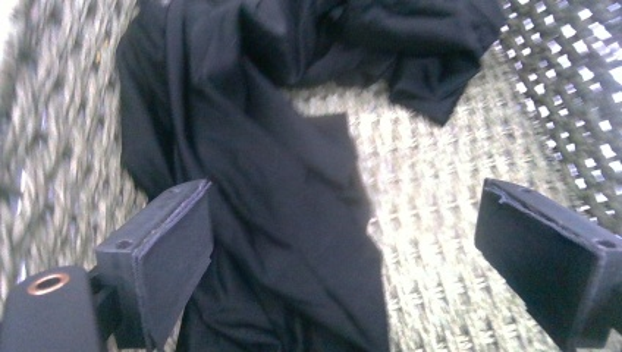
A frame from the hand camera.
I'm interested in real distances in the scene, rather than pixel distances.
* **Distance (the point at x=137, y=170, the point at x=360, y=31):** 0.142 m
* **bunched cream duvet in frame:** no
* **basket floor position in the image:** x=440, y=242
